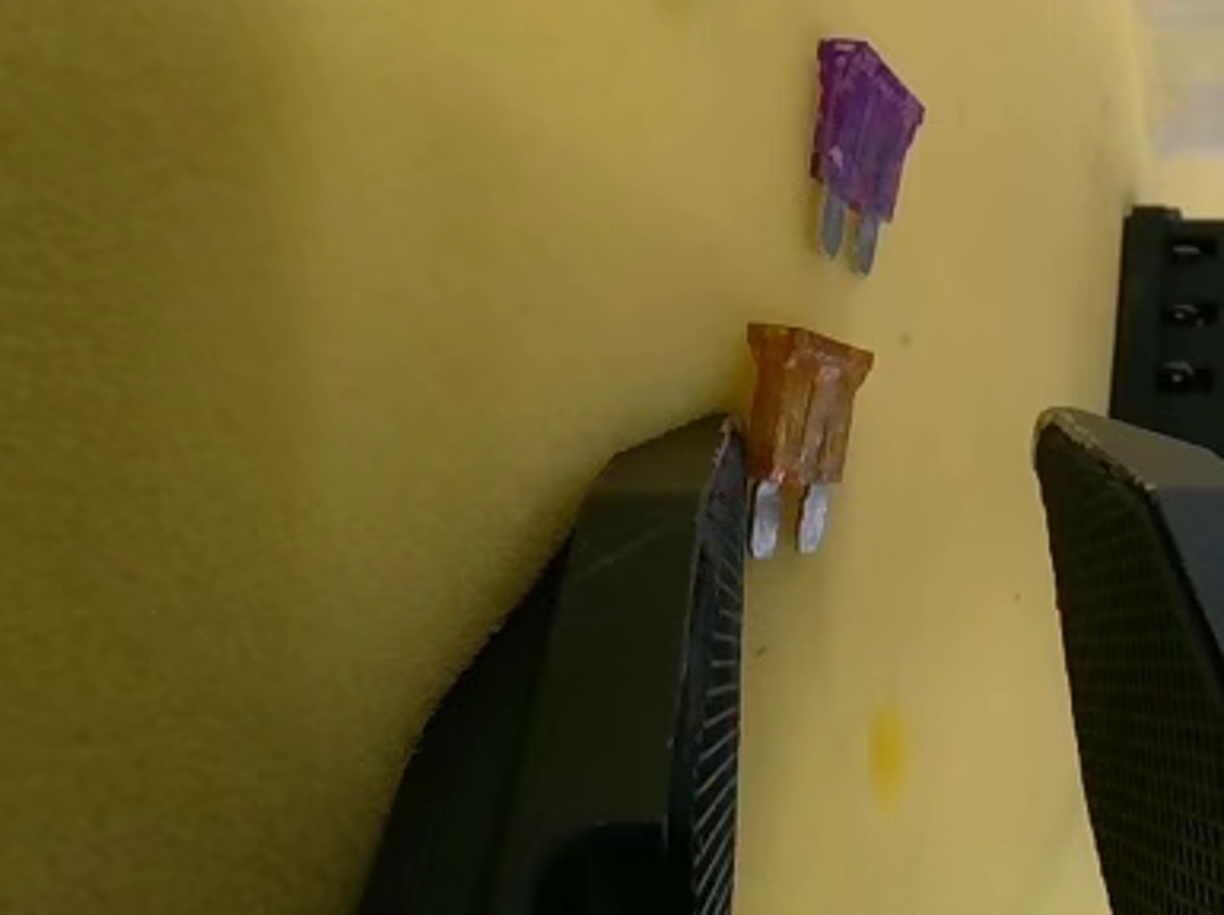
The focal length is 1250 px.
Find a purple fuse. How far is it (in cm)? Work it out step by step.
Location: (863, 141)
Opposite edges: (859, 271), (873, 46)
Size in the image = √((873 − 859)² + (271 − 46)²) = 225 px
True size ≈ 2.3 cm
Distance = focal length × true size / size in the image = 1250 × 2.3 / 225 = 12.8 cm
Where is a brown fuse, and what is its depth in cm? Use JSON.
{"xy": [799, 427], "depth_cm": 10.6}
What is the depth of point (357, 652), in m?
0.067
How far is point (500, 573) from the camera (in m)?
0.076
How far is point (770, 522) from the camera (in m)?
0.104
